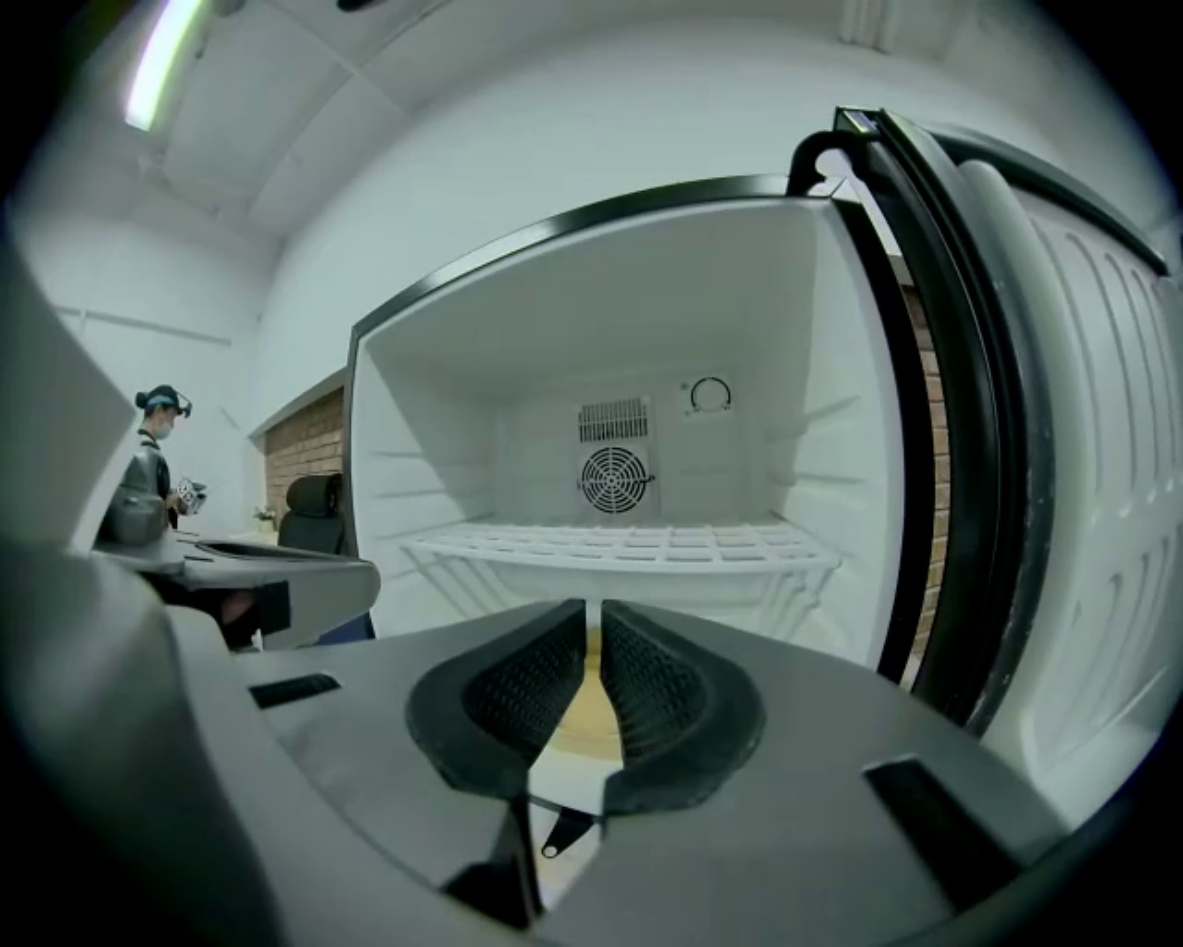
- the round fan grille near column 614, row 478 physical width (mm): 84
